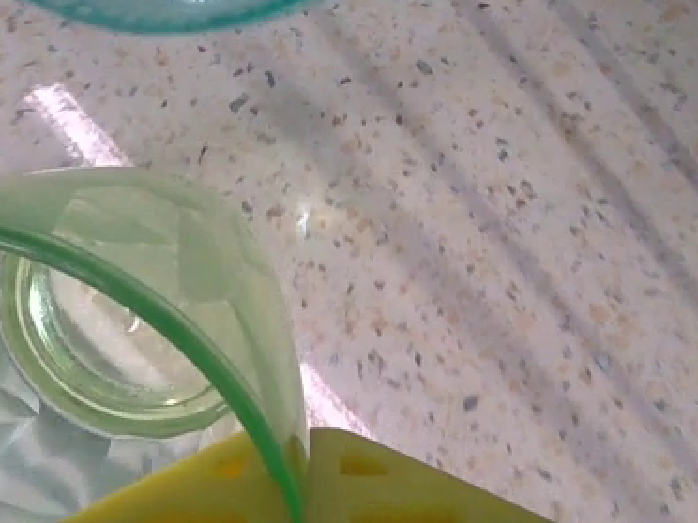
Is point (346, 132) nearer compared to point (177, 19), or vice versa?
point (177, 19)

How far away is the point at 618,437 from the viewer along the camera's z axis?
0.204 m

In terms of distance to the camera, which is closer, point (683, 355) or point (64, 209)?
point (64, 209)

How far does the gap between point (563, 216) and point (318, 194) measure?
0.203 ft

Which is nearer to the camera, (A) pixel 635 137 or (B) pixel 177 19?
(B) pixel 177 19

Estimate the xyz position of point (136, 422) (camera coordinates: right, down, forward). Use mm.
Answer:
(-41, 31, 140)

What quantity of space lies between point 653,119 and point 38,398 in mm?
152

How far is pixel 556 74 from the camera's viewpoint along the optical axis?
17.9cm

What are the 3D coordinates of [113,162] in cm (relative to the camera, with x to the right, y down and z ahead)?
(-6.2, -2.6, 18.9)

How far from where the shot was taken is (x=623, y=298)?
0.194m

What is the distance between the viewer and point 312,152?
0.186 metres

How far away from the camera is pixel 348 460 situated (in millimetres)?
84

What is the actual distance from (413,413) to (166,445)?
0.082 metres

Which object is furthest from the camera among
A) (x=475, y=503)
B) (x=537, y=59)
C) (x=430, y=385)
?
(x=430, y=385)

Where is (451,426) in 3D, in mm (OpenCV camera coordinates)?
(27, 44, 205)

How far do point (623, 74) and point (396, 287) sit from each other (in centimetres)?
7.7

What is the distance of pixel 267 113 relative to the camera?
0.604ft

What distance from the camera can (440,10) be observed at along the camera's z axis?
0.176 meters

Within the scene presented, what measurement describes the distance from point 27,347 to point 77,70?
3.27 inches

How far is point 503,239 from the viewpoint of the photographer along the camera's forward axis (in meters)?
0.191

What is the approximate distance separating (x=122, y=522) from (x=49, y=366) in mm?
75

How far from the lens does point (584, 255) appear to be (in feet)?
0.627

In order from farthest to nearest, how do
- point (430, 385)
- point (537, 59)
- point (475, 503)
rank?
point (430, 385) > point (537, 59) > point (475, 503)
